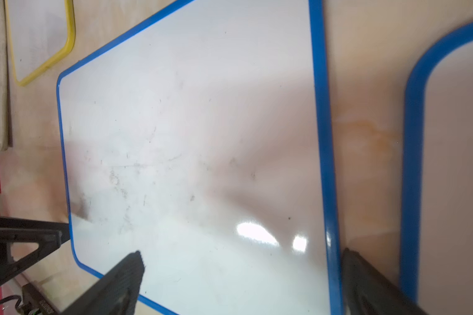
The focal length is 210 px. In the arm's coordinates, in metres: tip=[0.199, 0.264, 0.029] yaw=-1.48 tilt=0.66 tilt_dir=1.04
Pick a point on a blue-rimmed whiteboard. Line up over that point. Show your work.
Blue-rimmed whiteboard: pixel (195, 113)
Going straight down, the gripper lands at: (263, 243)
Offset right in the picture ≈ -0.049 m
Offset up in the picture ≈ 0.069 m
Picture right, in the arm's axes = (cos(yaw), sin(yaw)) = (cos(-1.48), sin(-1.48)) = (0.091, -0.996)
Picture up, in the arm's axes = (-sin(yaw), cos(yaw)) = (0.996, 0.091)
Move = offset right × picture right + offset up × picture up = -0.049 × (0.091, -0.996) + 0.069 × (0.996, 0.091) = (0.064, 0.055) m
Goal = tip + move = (0.199, 0.264) + (0.064, 0.055) = (0.263, 0.319) m
Length of the move = √(0.064² + 0.055²) = 0.084 m
Already lined up (within 0.02 m)? 0.084 ≥ 0.02, so no
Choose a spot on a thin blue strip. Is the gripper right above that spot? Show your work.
Thin blue strip: pixel (413, 125)
Going straight down, the gripper lands at: (263, 243)
Offset right in the picture ≈ 0.061 m
Offset up in the picture ≈ 0.062 m
Picture right, in the arm's axes = (cos(yaw), sin(yaw)) = (cos(-1.48), sin(-1.48)) = (0.091, -0.996)
Picture up, in the arm's axes = (-sin(yaw), cos(yaw)) = (0.996, 0.091)
Move = offset right × picture right + offset up × picture up = 0.061 × (0.091, -0.996) + 0.062 × (0.996, 0.091) = (0.067, -0.055) m
Goal = tip + move = (0.199, 0.264) + (0.067, -0.055) = (0.266, 0.209) m
Length of the move = √(0.067² + (-0.055)²) = 0.087 m
Lined up (within 0.02 m)? 0.087 ≥ 0.02, so no
